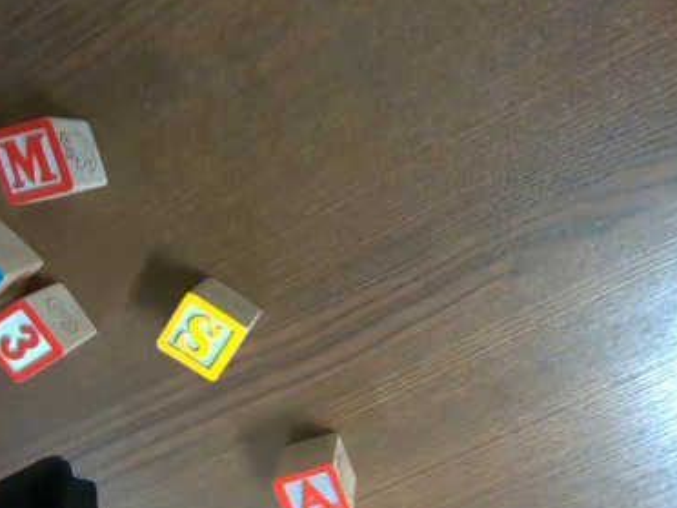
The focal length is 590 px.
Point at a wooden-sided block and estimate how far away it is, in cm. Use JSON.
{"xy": [42, 150], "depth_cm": 24.0}
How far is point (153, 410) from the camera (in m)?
0.30
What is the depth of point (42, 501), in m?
0.08
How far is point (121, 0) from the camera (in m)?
0.26
